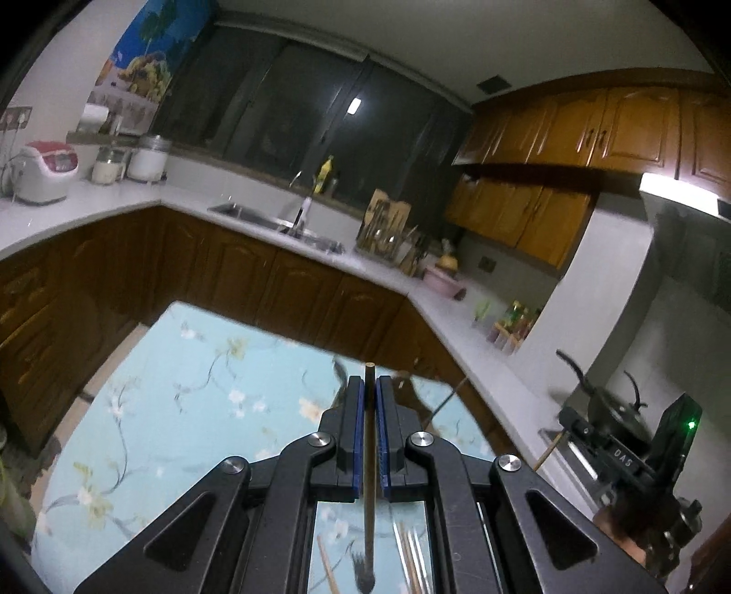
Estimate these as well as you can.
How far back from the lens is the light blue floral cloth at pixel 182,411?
approximately 36.0 cm

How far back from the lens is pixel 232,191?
approximately 167.9 cm

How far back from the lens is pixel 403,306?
approximately 158.2 cm

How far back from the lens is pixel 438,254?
approximately 219.9 cm

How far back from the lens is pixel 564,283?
approximately 99.0 cm

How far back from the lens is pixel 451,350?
approximately 105.7 cm

